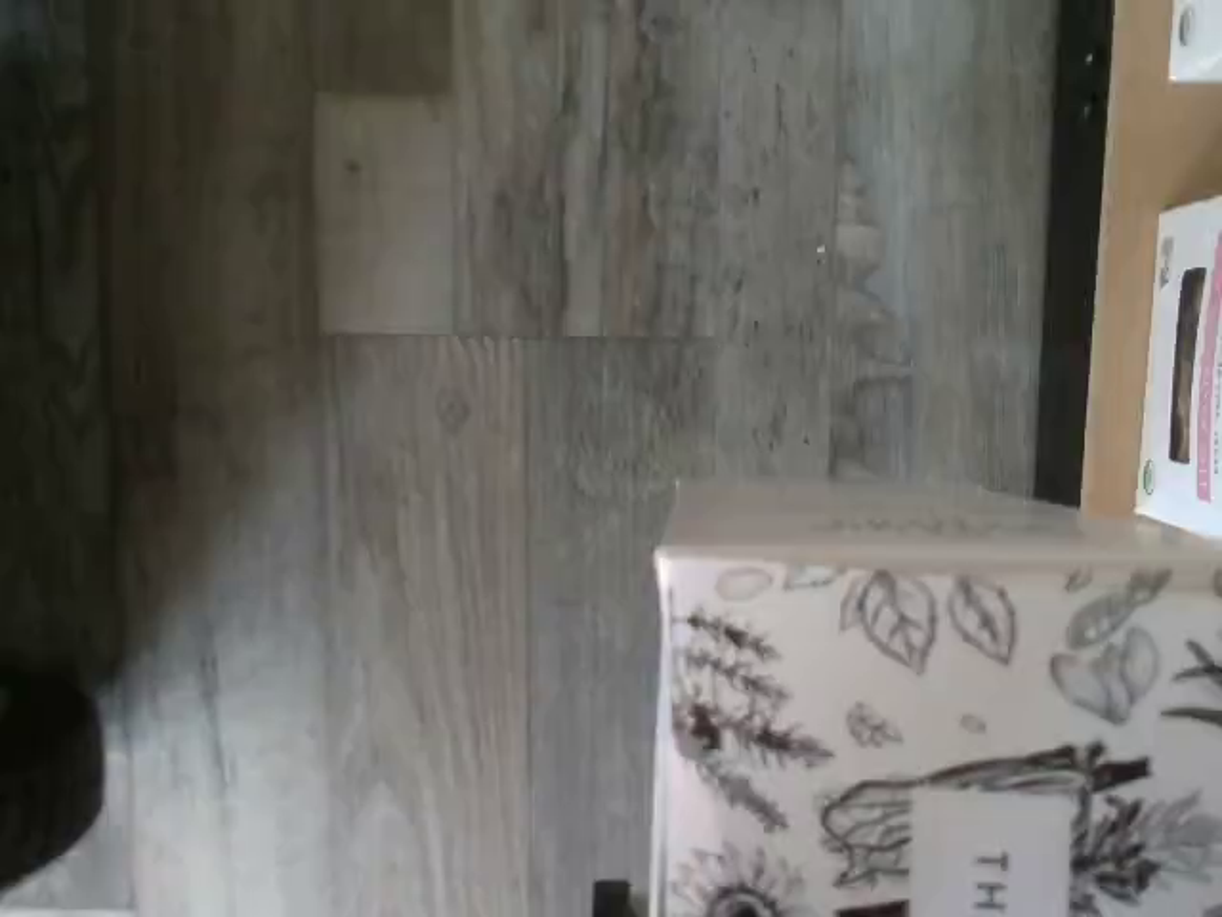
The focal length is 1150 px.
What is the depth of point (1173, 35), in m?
0.446
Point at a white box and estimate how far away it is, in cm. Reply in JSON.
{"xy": [1180, 419], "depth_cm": 42.5}
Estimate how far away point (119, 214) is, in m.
0.540
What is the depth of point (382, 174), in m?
0.534
